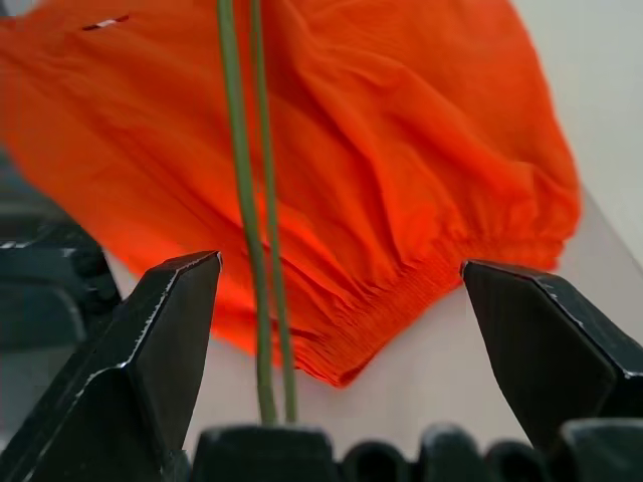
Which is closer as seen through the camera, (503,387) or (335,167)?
(503,387)

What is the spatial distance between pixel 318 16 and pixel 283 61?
0.172 feet

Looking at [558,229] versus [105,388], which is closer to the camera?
[105,388]

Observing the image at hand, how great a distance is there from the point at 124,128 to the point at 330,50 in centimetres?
15.5

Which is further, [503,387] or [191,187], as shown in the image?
[191,187]

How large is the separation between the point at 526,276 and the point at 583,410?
24 mm

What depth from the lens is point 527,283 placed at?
7.4 cm

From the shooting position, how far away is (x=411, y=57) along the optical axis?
302 millimetres

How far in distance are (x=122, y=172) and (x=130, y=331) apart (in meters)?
0.230

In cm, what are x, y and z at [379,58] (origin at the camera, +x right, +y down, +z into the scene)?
(4.6, -13.3, 28.8)

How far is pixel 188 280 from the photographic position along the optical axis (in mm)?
78

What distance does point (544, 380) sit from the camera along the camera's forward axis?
0.069m

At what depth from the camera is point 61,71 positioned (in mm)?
269

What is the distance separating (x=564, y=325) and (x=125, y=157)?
26.9cm

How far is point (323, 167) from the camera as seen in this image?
0.267m

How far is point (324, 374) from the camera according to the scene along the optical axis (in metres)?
0.242

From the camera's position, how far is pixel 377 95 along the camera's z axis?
28.4cm

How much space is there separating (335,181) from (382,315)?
94 millimetres

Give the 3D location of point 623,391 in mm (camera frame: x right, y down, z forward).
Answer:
(44, 22, 56)

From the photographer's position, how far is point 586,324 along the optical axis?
0.206 ft

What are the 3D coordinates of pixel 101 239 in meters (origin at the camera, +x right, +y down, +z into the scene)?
(-0.136, 0.000, 0.249)

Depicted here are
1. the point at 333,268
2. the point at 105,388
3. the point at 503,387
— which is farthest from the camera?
the point at 333,268

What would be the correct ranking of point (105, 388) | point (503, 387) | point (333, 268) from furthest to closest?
1. point (333, 268)
2. point (503, 387)
3. point (105, 388)
